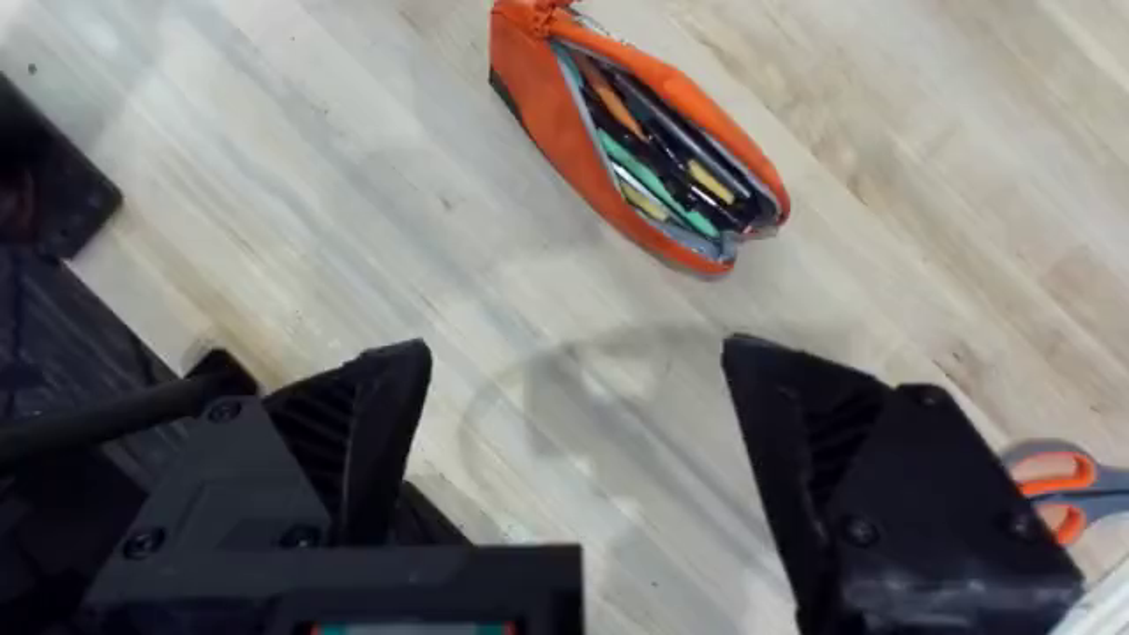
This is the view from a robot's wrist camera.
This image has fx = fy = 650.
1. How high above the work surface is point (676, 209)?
Approx. 2.6 cm.
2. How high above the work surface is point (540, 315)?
Approx. 0.0 cm.
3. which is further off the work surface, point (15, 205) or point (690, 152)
Point (690, 152).
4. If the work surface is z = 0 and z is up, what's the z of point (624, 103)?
Approx. 8.5 cm.
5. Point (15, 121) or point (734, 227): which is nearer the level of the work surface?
Point (15, 121).
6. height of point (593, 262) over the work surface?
Approx. 0.0 cm.
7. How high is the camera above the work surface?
Approx. 47.4 cm.
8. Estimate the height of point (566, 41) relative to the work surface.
Approx. 9.9 cm.
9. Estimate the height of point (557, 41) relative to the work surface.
Approx. 9.5 cm.
